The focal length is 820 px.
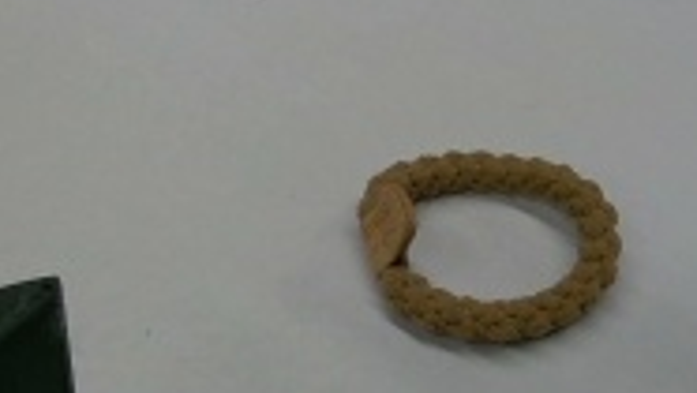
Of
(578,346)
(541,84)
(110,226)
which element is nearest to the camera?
(578,346)

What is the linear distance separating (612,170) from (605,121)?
0.018 m

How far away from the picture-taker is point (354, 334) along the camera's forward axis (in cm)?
16.5

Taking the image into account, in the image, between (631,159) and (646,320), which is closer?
(646,320)

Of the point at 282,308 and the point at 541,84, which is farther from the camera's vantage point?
the point at 541,84

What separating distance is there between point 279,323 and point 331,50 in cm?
9.4

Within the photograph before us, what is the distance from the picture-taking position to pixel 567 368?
0.525 ft

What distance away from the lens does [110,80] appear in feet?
0.721

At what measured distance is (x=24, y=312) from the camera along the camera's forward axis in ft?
0.266

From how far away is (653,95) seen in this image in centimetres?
22.2

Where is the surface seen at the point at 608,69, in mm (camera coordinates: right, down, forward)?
(73, -35, 229)

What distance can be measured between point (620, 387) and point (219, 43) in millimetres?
142

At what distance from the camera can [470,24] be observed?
24.2 centimetres

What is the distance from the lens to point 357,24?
0.790 ft

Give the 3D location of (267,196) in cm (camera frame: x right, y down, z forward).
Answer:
(-1.9, 0.0, 19.1)

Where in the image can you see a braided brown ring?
[492, 248]

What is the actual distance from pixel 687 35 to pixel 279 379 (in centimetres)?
16.4

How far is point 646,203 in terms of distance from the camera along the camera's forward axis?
0.193 metres
